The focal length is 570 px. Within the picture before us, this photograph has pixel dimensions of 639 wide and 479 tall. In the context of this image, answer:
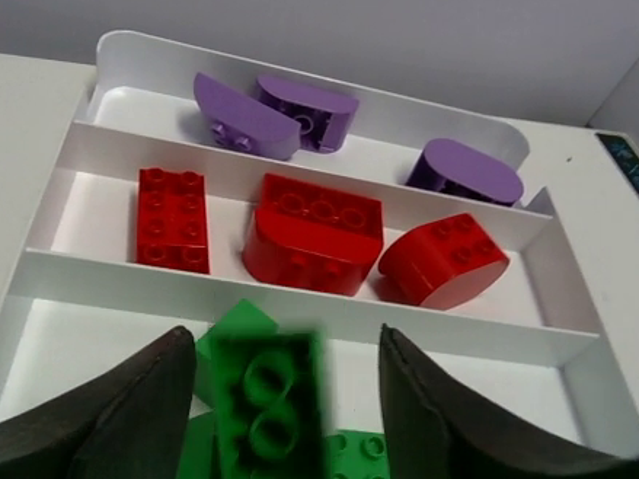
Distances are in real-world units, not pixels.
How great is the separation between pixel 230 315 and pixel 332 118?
15.9cm

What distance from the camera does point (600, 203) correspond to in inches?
16.49

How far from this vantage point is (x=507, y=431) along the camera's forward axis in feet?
0.267

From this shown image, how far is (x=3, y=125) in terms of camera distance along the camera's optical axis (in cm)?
30.0

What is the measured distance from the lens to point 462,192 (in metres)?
0.329

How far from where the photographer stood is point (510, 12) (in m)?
0.435

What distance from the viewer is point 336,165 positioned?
0.353 meters

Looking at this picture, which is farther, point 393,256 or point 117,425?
point 393,256

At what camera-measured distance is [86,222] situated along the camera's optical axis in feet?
0.887

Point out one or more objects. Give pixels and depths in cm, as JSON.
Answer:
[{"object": "green brick", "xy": [265, 408], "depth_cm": 13.0}]

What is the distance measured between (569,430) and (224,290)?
179 mm

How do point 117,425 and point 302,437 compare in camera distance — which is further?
point 302,437

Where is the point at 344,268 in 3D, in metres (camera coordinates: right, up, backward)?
(0.011, -0.014, -0.262)

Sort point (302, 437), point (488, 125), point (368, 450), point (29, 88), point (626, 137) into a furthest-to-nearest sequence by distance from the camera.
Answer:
point (626, 137), point (488, 125), point (29, 88), point (368, 450), point (302, 437)

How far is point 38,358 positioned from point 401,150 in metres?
0.254

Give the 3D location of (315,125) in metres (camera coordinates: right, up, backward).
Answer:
(-0.003, 0.067, -0.347)

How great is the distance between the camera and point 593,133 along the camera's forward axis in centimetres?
48.6

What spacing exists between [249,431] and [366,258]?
14.4 centimetres
